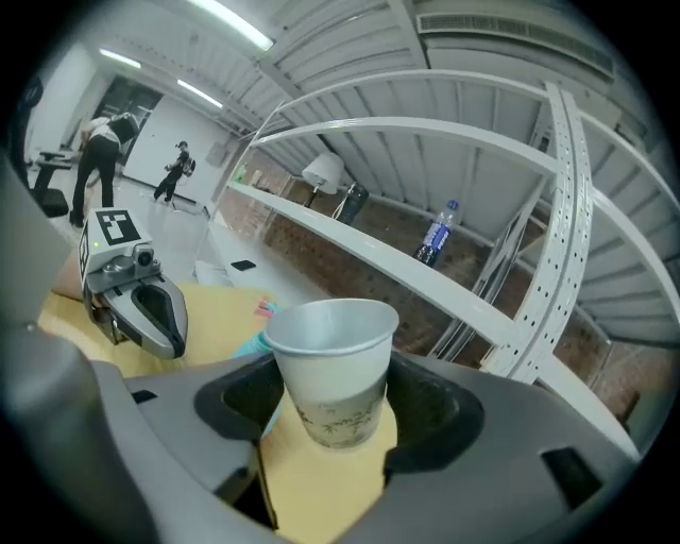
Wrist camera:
### closer to camera: the point at [258, 164] or the point at [477, 203]?
the point at [477, 203]

### Checking: how far is the point at [401, 188] from the point at [203, 349]? Answer in cm.
around 103.0cm

### Ranking the point at [362, 128] and the point at [203, 349] by distance from the camera, which comes out farther?
the point at [362, 128]

### What distance separates the point at [401, 188] from the camera? Answer in cm.
around 81.0cm

### What's the depth to the point at [410, 223]? Answer in cm.
around 96.3cm

